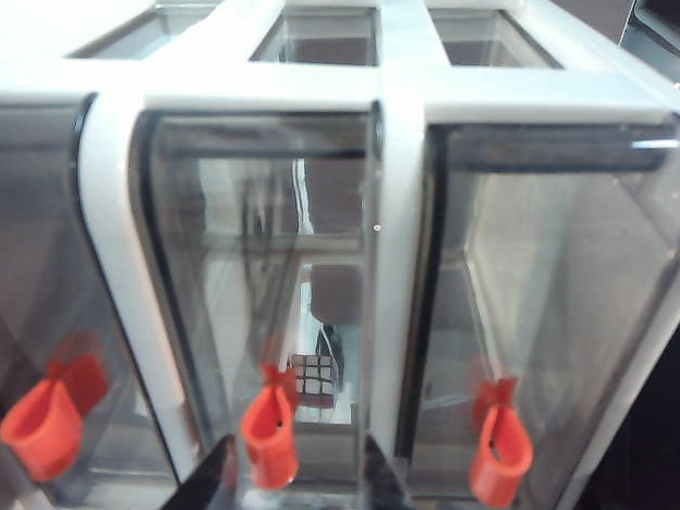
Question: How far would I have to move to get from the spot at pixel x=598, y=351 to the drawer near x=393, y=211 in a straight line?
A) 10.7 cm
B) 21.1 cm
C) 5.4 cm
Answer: C)

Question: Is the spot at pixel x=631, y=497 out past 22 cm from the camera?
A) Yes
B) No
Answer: B)

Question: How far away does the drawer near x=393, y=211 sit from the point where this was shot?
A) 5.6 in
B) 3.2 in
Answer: B)

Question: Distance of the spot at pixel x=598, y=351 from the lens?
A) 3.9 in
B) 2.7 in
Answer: A)

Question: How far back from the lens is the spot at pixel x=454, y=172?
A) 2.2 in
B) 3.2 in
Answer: B)

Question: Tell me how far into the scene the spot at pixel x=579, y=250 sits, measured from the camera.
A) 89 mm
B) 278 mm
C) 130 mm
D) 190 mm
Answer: A)

